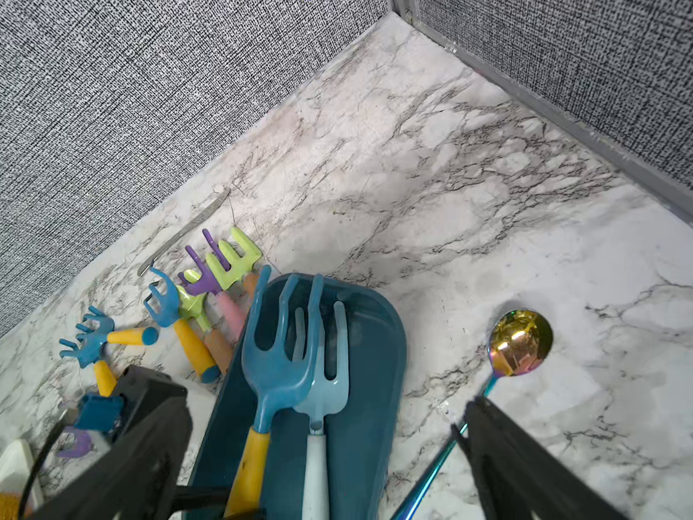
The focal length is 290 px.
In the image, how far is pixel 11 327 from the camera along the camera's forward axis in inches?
25.79

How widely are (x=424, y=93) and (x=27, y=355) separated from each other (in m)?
0.88

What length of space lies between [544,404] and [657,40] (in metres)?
0.28

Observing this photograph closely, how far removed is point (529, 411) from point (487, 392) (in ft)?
0.10

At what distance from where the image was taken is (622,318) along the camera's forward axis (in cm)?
24.0

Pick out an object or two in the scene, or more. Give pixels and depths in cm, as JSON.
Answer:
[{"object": "light-blue rake", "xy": [323, 387], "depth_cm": 29.7}, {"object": "iridescent spoon", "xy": [519, 342], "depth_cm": 23.9}, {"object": "blue-headed rake", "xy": [280, 360], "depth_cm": 24.9}]

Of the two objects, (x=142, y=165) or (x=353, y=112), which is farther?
(x=142, y=165)

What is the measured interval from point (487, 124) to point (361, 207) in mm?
170

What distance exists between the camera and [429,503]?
24.3 centimetres

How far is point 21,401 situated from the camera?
51.6 centimetres

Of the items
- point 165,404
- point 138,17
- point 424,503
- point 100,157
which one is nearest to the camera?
point 165,404

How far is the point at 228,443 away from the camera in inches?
11.07

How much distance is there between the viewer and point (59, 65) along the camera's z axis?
0.38m

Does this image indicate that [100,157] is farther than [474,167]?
Yes

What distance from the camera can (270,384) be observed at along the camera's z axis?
0.779 feet

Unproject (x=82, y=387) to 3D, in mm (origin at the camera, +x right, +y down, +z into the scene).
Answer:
(-444, 200, 461)

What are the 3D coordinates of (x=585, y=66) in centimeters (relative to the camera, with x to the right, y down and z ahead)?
(23.5, -17.9, 30.1)

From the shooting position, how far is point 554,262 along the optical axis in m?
0.27
